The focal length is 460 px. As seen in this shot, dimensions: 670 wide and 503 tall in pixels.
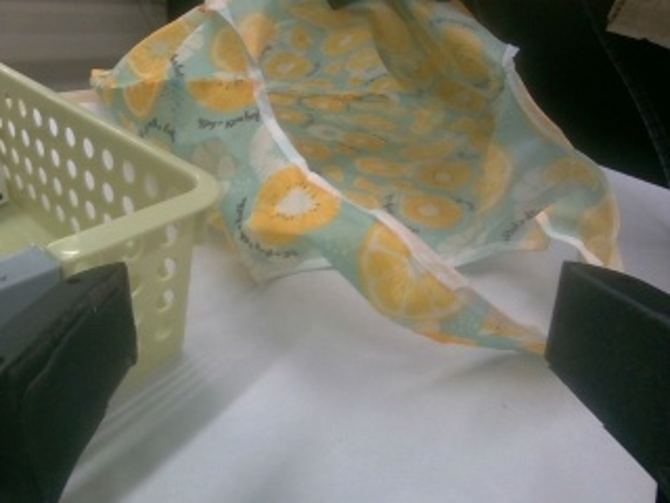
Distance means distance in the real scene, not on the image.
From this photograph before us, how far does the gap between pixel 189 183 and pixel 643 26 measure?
35.9cm

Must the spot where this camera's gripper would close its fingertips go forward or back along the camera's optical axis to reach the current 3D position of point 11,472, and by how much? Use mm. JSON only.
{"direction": "back", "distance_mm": 60}

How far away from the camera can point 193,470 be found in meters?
0.16

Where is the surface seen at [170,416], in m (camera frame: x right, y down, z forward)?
(-0.064, 0.064, 0.172)

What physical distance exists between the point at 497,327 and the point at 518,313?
7.6 cm

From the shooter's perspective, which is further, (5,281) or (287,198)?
(287,198)

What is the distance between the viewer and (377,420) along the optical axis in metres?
0.19

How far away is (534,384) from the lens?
0.764ft

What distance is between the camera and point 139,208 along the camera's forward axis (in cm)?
18.5

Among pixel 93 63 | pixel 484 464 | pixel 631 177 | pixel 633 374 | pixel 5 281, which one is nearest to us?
pixel 633 374

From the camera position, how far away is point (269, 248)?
0.696ft

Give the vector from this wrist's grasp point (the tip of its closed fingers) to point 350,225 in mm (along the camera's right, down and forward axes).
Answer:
(7, -18, 77)

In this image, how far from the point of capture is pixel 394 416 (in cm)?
19.7

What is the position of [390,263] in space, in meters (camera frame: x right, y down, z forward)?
(0.022, 0.005, 0.189)

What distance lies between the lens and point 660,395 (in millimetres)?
72

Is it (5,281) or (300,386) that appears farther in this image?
(300,386)

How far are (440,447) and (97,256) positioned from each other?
0.15 m

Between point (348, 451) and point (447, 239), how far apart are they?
0.18 metres

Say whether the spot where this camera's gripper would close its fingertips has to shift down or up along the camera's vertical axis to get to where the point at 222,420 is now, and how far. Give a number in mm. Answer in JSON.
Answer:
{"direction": "down", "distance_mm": 59}

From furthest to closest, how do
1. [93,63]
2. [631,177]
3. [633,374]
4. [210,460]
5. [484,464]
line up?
[93,63]
[631,177]
[484,464]
[210,460]
[633,374]

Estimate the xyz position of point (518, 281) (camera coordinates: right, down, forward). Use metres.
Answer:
(0.118, 0.020, 0.305)

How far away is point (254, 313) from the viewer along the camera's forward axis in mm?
229

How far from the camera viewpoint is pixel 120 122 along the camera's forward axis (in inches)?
10.44

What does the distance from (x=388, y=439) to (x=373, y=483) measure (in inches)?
0.83

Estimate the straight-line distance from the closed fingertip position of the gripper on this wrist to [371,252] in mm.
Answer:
77

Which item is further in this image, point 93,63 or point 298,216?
point 93,63
